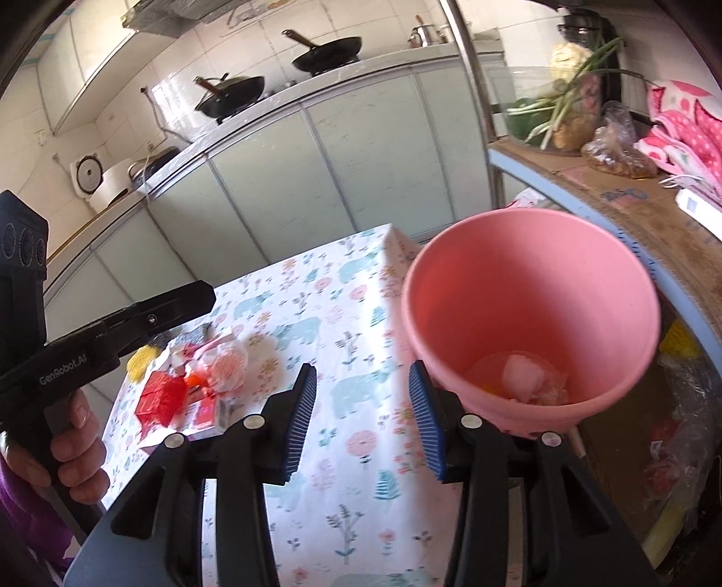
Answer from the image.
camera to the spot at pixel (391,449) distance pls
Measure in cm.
16.6
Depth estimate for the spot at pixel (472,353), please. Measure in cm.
33.4
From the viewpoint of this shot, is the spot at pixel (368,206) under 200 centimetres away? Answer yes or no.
yes
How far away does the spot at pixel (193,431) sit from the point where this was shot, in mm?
209
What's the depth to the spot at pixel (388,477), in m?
0.152
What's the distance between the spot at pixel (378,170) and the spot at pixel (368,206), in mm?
148
